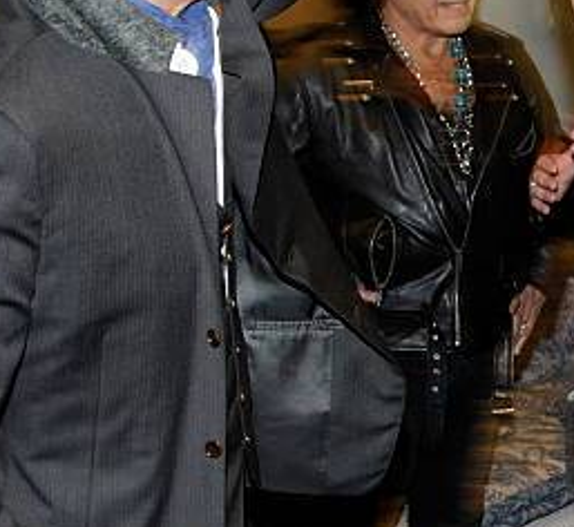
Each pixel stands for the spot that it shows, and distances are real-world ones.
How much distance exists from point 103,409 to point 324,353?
1.06 ft

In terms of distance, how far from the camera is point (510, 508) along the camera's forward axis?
13.4ft

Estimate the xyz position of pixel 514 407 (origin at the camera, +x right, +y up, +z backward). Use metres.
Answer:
(0.66, -0.42, -4.82)

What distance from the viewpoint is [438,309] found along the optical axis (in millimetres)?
3057

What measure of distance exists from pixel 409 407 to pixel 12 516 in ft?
5.02

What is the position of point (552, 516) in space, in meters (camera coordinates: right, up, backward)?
(0.71, -0.68, -4.41)

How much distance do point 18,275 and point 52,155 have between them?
12 centimetres

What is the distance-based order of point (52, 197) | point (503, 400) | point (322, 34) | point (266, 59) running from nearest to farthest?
point (52, 197)
point (266, 59)
point (322, 34)
point (503, 400)

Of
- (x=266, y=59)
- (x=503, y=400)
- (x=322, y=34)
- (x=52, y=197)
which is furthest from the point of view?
(x=503, y=400)

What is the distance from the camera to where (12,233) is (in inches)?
61.1

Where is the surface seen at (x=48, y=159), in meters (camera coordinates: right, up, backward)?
(-0.22, 0.10, -1.58)

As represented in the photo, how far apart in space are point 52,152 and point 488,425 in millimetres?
1847

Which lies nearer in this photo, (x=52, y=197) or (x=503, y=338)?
(x=52, y=197)

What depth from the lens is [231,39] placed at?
73.7 inches

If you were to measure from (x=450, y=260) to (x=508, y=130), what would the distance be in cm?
32

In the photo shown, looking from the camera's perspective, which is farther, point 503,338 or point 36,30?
point 503,338

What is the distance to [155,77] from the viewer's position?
1718mm

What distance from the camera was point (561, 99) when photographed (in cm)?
574

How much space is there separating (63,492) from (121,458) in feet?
0.21

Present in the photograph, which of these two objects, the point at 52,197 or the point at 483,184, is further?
the point at 483,184

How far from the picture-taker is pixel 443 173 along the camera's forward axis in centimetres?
307

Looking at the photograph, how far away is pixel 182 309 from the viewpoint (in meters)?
1.69

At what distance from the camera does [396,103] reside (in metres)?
3.08
